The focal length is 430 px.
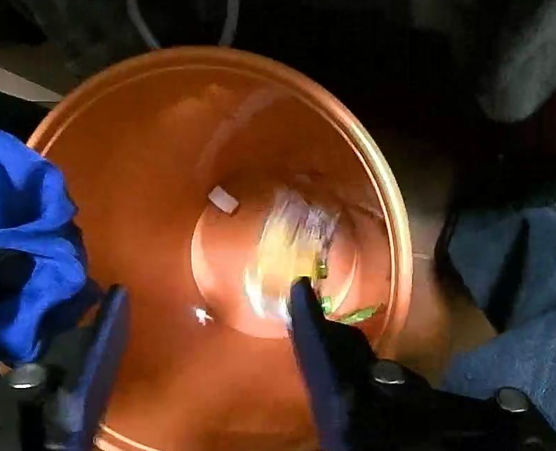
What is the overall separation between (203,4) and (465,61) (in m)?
0.144

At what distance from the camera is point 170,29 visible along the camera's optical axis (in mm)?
227

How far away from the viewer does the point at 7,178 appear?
123mm

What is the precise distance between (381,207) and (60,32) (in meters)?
0.192

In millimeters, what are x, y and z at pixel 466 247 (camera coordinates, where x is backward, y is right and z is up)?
(-327, 154, -20)

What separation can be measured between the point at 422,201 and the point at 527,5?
0.311 metres

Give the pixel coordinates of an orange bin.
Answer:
(136, 193)

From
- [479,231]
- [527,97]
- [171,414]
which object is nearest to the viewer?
[527,97]

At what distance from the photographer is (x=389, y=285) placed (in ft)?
0.639

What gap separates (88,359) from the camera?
0.082 m

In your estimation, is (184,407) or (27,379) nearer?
(27,379)

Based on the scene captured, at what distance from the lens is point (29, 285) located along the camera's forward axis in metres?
0.127

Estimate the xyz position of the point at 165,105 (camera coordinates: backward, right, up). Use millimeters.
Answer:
(-247, -67, 72)

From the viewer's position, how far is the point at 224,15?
21.5cm

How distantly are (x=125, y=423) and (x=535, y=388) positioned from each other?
219 millimetres

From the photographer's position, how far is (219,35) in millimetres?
227

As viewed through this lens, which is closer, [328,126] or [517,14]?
[517,14]

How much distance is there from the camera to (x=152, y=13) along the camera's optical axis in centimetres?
21.5
